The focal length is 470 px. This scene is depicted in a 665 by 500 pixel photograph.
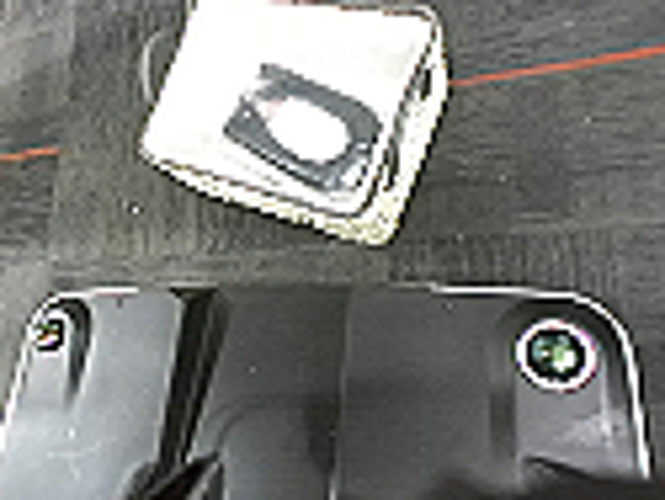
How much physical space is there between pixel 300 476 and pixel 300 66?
64.7 cm

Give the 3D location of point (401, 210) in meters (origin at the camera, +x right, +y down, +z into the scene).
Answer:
(0.106, -0.062, 0.729)

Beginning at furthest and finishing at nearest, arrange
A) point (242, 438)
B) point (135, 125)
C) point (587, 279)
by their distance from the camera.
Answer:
point (135, 125)
point (587, 279)
point (242, 438)

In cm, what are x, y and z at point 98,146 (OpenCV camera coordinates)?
(-49.1, -21.8, 94.2)

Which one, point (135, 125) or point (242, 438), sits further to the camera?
point (135, 125)

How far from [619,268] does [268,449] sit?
500 mm

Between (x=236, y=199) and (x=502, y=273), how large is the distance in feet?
1.398

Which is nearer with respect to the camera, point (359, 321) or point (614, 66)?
point (359, 321)

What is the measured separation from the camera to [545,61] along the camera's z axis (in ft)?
2.331

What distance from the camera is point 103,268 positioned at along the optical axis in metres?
0.876

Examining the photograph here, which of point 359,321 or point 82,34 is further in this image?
point 82,34

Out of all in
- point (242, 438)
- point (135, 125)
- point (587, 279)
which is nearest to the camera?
point (242, 438)

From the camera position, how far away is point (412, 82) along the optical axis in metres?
0.582

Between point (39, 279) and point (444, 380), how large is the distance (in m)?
0.858

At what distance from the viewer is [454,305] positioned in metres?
0.456

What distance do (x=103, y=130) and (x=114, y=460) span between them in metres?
0.713

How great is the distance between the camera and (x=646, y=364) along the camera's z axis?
0.600 m

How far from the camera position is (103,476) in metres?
0.475

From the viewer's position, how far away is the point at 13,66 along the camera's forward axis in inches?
42.28

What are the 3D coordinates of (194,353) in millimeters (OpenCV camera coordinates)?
(-155, 116, 510)

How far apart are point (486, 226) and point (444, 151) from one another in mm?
134

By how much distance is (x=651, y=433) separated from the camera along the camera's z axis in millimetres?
583

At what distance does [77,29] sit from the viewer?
103.1 cm
